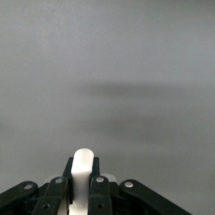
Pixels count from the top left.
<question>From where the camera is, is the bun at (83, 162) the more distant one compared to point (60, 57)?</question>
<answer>no</answer>
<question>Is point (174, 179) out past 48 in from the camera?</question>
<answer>no</answer>
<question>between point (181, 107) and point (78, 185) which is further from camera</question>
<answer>point (181, 107)</answer>
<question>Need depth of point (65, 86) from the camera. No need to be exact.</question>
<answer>16 in</answer>
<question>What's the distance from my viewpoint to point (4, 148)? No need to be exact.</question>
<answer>17 in</answer>
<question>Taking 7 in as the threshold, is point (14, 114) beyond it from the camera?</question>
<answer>yes</answer>
